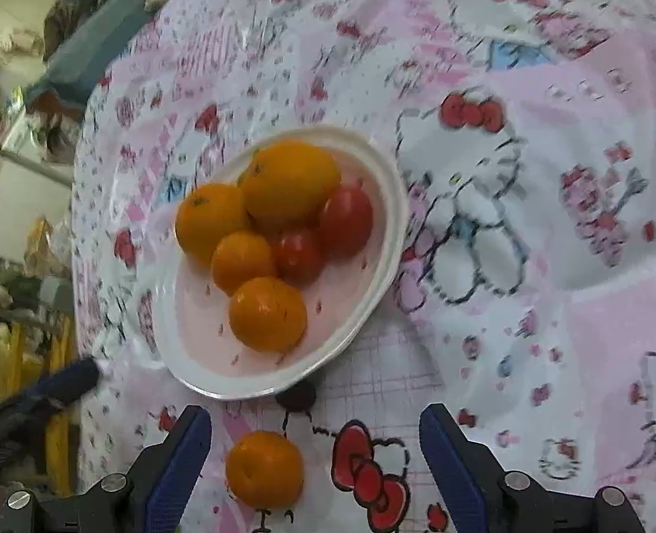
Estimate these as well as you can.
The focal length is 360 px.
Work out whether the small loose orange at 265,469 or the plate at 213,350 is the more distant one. The plate.
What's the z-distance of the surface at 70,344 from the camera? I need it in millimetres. Around 1195 mm.
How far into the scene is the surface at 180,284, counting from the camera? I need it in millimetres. Around 264 mm.
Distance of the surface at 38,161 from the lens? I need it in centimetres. Around 186.4 cm.
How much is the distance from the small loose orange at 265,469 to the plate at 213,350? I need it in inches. Around 3.7 in.
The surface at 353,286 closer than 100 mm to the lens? No.
